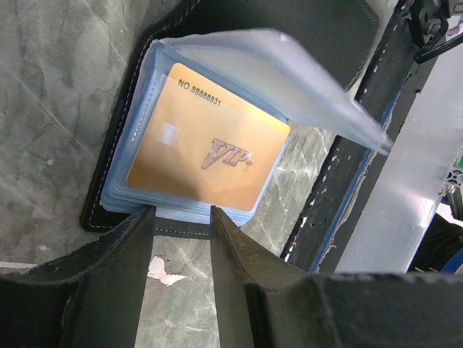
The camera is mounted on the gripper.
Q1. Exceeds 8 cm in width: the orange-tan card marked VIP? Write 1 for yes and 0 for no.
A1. 0

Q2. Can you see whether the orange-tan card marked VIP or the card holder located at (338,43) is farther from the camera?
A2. the card holder

